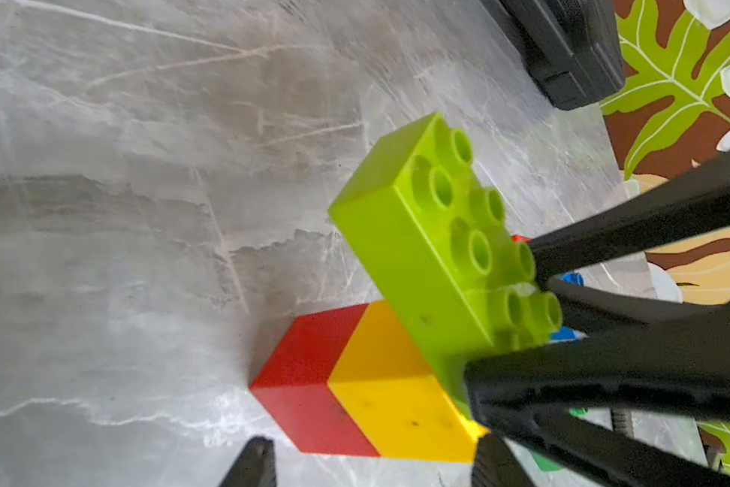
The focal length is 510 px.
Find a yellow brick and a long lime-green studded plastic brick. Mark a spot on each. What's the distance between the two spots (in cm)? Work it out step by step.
Yellow brick: pixel (384, 386), depth ≈ 13.5 cm
Long lime-green studded plastic brick: pixel (419, 217), depth ≈ 10.2 cm
Offset across the image ≈ 4.5 cm
Depth offset = 13.5 - 10.2 = 3.3 cm
Total distance = sqrt(offset across the image^2 + depth offset^2) = sqrt(4.5^2 + 3.3^2) = 5.6 cm
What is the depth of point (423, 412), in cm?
13.3
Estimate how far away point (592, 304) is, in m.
0.137
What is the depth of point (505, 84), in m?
0.411
